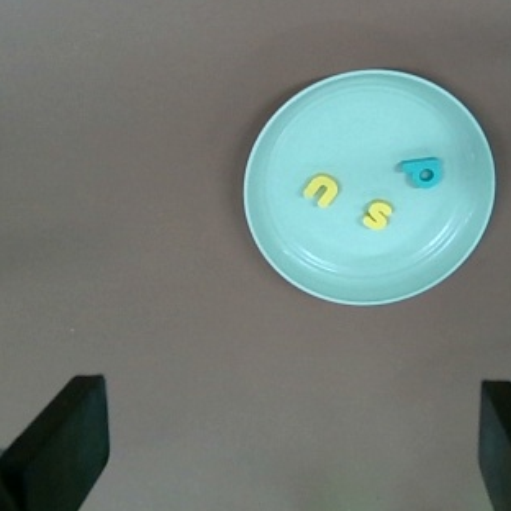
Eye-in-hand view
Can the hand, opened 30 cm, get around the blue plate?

Yes

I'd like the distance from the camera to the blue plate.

About 50.2 cm

